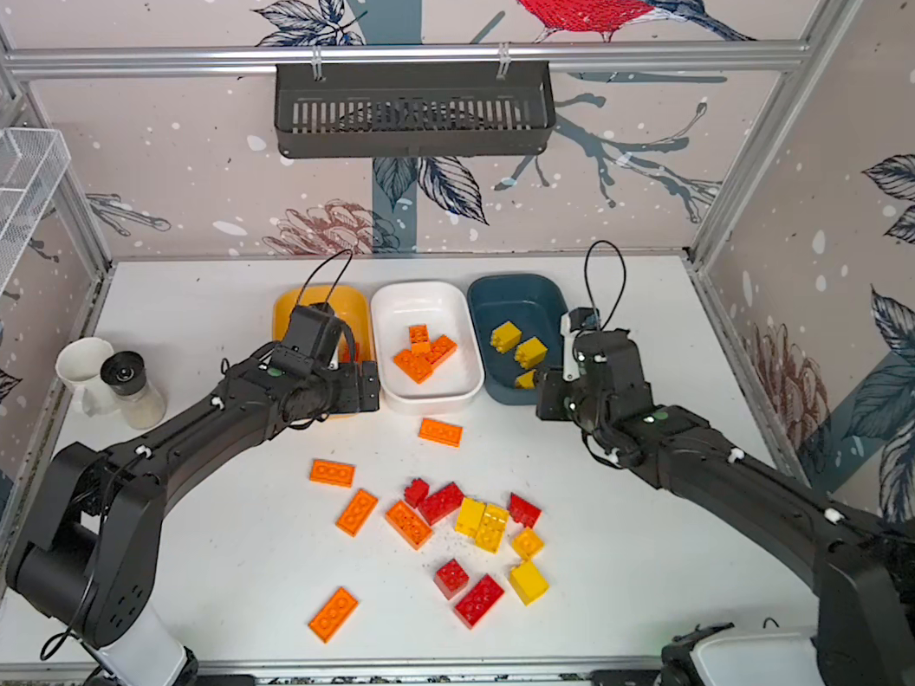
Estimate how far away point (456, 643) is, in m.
0.81
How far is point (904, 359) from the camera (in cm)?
78.1
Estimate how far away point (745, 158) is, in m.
1.09
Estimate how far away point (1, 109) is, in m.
0.95
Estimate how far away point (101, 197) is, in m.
1.17
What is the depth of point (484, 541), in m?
0.87
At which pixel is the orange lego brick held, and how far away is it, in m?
(425, 352), 1.054 m
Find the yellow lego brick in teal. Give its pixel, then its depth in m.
(509, 334), 1.075 m
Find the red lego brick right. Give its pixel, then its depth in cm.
(524, 513), 88.2 cm
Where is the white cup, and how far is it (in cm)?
(80, 364), 95.8 cm
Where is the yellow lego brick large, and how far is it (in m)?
(484, 524), 0.880 m
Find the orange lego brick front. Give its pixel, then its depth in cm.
(330, 618), 81.1 cm
